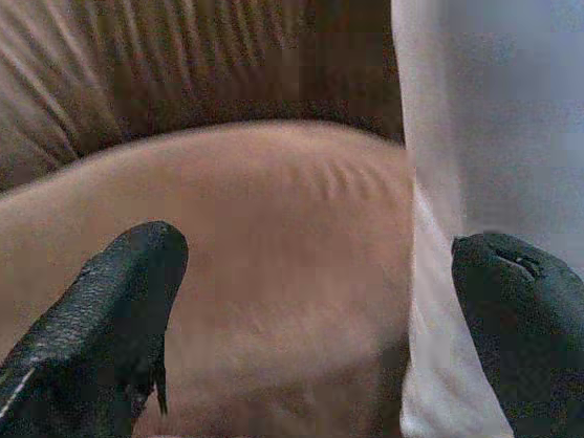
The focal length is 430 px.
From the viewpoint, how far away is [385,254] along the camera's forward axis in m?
0.325

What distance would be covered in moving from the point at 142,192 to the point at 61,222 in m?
0.082

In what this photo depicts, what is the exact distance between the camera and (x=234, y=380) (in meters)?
0.276

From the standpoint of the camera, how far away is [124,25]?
657 millimetres

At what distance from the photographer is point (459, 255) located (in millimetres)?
103

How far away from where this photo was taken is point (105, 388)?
63 millimetres

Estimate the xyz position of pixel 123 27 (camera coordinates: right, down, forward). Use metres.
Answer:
(-0.264, -0.299, 0.657)

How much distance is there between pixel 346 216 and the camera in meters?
0.365

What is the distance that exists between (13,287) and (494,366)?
380 mm

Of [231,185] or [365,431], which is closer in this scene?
[365,431]

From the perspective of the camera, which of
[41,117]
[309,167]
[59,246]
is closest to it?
[59,246]

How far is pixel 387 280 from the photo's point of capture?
0.308 metres

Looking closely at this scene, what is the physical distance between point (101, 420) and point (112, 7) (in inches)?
28.88

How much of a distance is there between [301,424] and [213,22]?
1.932ft

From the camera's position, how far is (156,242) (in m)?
0.086

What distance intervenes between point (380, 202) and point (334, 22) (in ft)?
1.091

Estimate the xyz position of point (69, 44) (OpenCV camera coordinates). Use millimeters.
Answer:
(-340, -267, 642)

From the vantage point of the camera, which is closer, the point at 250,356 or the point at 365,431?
the point at 250,356

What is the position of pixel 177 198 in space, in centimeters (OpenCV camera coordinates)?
(-11.4, -2.0, 42.1)

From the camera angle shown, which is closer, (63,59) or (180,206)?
(180,206)

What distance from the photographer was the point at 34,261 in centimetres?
36.9

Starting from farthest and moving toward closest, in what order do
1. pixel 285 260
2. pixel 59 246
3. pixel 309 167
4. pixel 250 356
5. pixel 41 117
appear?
pixel 41 117
pixel 309 167
pixel 59 246
pixel 285 260
pixel 250 356
